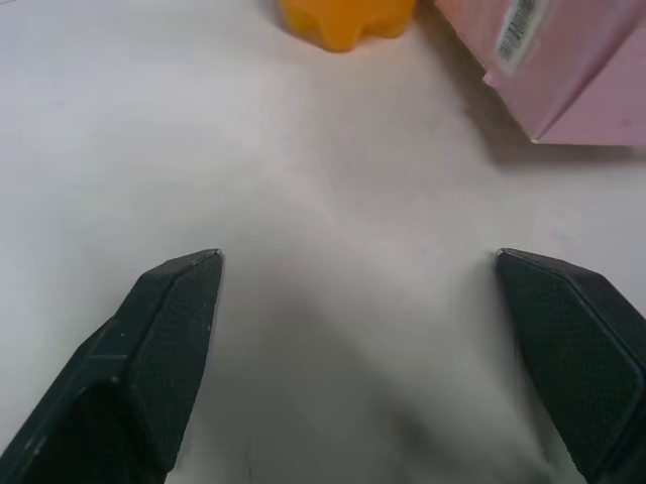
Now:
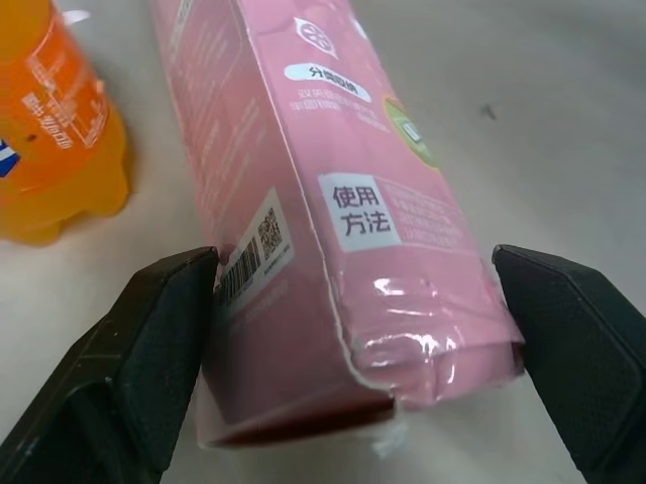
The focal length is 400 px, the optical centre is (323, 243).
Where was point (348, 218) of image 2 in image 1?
out of view
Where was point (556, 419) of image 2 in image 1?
on the gripper
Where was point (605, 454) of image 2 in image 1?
on the gripper
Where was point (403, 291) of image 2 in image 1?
out of view
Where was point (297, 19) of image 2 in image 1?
out of view
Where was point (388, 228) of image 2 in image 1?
out of view
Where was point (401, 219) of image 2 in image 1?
out of view
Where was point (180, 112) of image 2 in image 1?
out of view
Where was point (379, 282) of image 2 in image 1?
out of view
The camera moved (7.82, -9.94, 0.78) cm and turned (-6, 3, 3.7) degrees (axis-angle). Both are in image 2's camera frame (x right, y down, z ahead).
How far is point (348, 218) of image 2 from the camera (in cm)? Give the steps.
In image 1: out of view, so can't triangulate
Depth ≈ 6.9 cm
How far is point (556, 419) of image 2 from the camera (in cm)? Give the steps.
In image 1: it moves with the camera, so can't triangulate
Depth ≈ 7.5 cm
